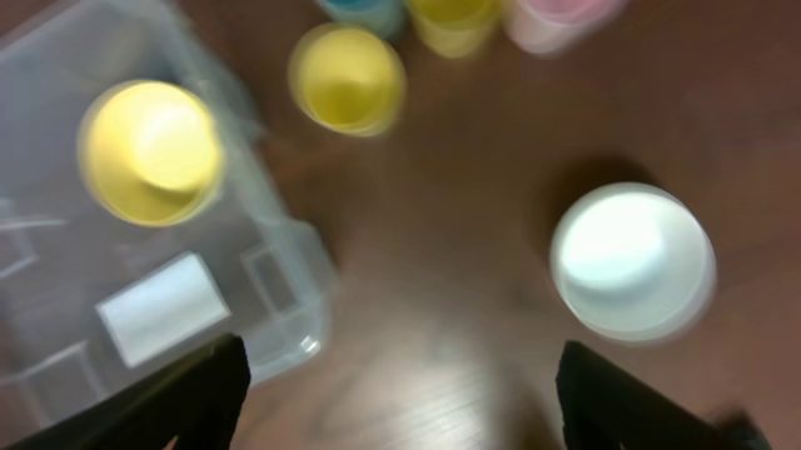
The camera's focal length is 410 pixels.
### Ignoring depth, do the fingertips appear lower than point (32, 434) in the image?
No

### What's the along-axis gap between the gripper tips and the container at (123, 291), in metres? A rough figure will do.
0.27 m

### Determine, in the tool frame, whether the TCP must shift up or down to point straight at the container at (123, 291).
Down

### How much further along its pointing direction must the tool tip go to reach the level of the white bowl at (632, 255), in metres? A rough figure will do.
0.25 m

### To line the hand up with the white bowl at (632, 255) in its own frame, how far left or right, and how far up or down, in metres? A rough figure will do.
0.21 m right; 0.11 m down

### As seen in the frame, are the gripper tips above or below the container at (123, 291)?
Below

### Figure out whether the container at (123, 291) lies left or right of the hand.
Left

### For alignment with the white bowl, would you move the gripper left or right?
Right

